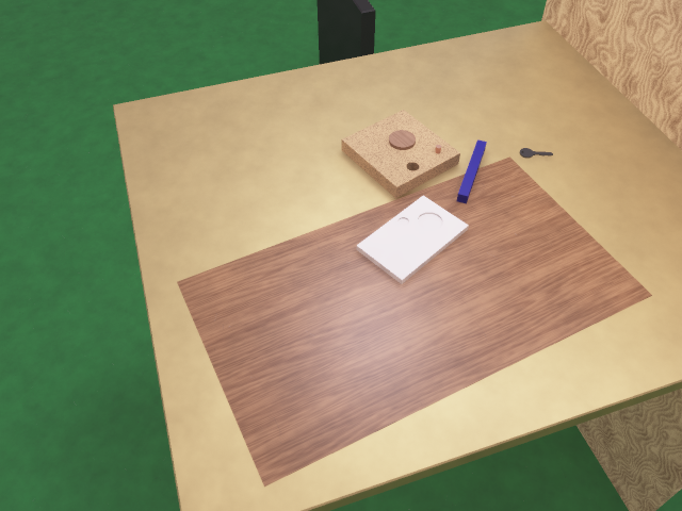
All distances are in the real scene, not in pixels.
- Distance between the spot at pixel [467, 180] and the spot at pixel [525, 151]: 0.14 meters
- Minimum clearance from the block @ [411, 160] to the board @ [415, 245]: 0.03 meters
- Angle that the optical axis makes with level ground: 50°
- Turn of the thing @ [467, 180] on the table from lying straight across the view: 69°
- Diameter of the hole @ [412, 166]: 0.02 meters
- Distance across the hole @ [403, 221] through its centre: 0.02 meters
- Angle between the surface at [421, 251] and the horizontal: 0°
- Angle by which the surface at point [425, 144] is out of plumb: 90°
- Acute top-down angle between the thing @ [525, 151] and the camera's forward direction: 76°
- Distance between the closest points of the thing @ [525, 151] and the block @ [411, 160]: 0.11 meters
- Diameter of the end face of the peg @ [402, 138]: 0.05 meters
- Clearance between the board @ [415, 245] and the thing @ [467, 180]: 0.04 meters
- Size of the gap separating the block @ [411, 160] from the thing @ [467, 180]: 0.02 meters
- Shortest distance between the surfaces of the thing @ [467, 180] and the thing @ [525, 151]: 0.06 meters
